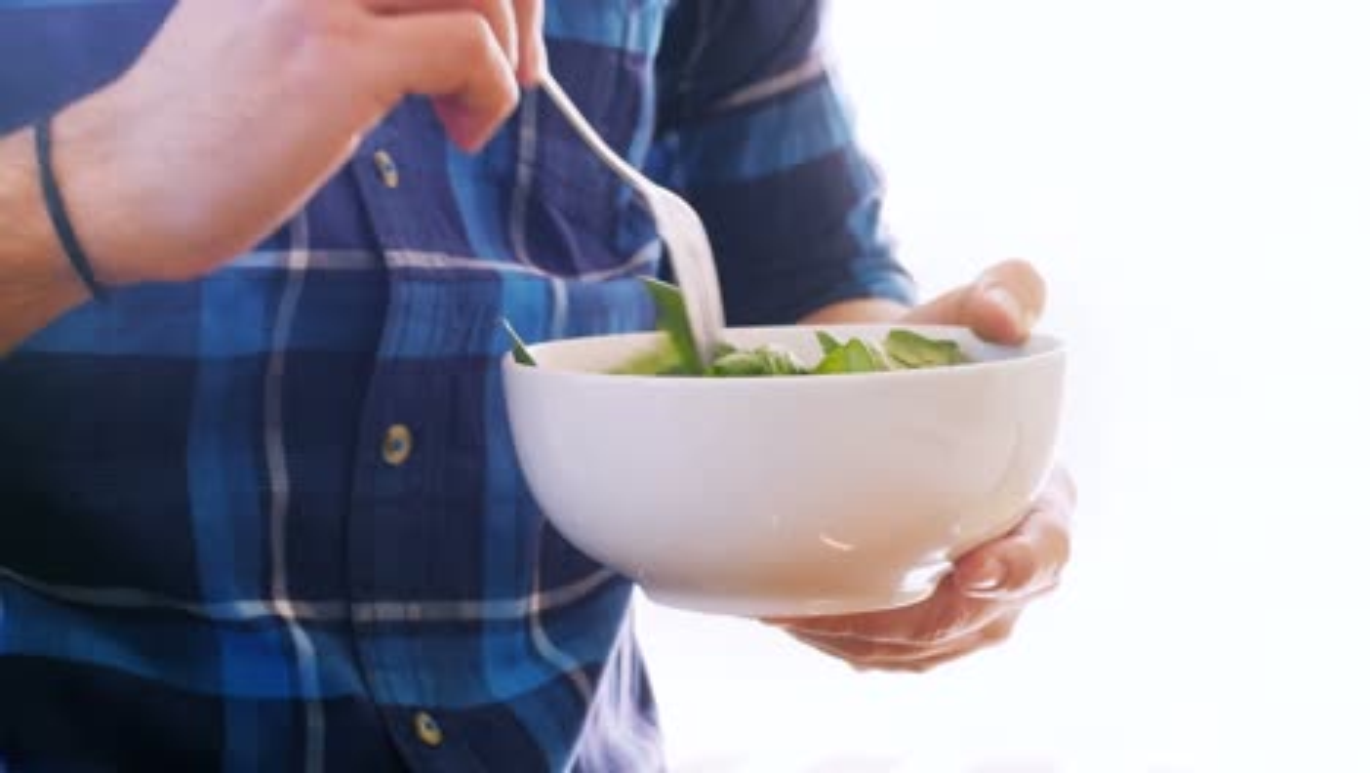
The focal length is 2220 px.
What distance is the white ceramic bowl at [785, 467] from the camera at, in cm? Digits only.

69.7

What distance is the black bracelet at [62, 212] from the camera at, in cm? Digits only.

69.4

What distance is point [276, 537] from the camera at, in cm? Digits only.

87.3

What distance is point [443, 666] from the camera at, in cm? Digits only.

91.3

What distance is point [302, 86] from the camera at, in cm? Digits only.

68.5

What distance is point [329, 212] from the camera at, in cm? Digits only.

88.3

